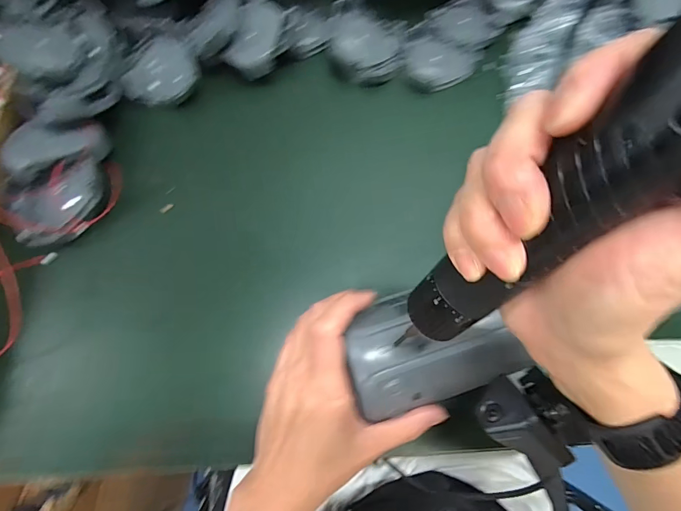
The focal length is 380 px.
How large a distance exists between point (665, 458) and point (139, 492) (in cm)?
73.4

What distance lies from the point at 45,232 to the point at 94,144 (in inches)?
3.49

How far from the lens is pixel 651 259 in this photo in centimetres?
11.8

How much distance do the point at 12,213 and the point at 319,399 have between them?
0.312 m

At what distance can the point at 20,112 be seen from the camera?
35.4 centimetres

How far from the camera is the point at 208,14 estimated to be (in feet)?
1.353

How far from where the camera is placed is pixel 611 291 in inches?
5.03

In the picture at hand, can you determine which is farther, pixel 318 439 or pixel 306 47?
pixel 306 47

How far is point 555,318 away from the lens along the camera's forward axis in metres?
0.153

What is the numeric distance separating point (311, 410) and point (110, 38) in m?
0.433

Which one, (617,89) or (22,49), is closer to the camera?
(617,89)

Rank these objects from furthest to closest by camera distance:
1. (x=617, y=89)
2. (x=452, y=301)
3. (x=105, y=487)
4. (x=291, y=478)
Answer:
1. (x=105, y=487)
2. (x=291, y=478)
3. (x=452, y=301)
4. (x=617, y=89)

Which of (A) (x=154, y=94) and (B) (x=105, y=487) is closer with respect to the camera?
(A) (x=154, y=94)

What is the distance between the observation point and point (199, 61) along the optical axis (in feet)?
1.319

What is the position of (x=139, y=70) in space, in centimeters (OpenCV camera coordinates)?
(-21.1, -19.4, 39.9)

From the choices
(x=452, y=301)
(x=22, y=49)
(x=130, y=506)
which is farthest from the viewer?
(x=130, y=506)

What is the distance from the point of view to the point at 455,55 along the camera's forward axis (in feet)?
1.412

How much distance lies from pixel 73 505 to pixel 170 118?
19.90 inches

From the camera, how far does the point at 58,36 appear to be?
36.6cm

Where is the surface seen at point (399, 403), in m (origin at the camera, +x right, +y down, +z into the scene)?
(0.041, 0.102, 0.263)

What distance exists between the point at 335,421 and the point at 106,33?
0.451 metres

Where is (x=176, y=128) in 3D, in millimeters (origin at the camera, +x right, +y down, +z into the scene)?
(-177, -137, 411)

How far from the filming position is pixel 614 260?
127mm
